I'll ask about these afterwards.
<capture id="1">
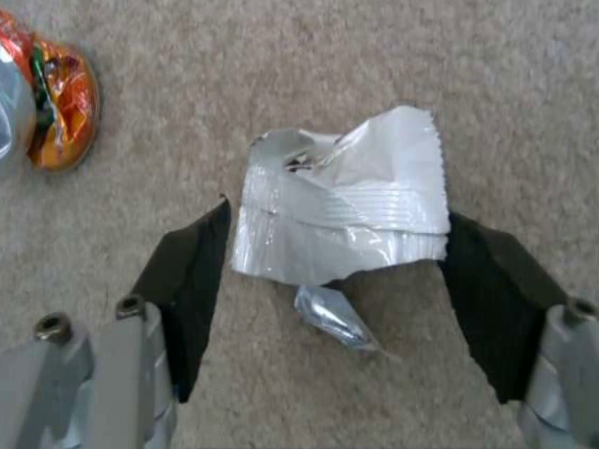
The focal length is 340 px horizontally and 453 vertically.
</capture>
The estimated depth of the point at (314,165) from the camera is 0.138 m.
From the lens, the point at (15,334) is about 0.178 m away.
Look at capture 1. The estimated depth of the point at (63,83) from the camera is 0.159 m.
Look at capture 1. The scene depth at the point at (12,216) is 0.180 m.
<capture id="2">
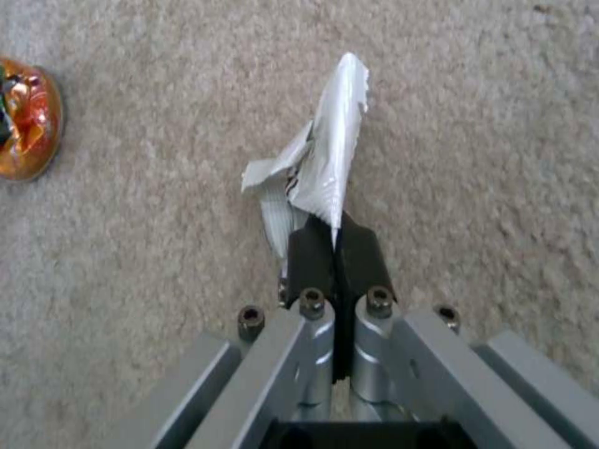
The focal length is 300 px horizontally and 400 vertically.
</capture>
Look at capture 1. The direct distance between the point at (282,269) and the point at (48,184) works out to 0.137 m.
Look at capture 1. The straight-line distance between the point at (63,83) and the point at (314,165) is 0.125 m.
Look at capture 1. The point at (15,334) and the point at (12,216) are 0.048 m apart.
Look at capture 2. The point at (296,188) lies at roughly 0.141 m from the camera.
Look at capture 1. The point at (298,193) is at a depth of 0.134 m.
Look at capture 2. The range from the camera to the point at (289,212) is 0.144 m.
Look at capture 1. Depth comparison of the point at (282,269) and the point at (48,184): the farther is the point at (48,184).
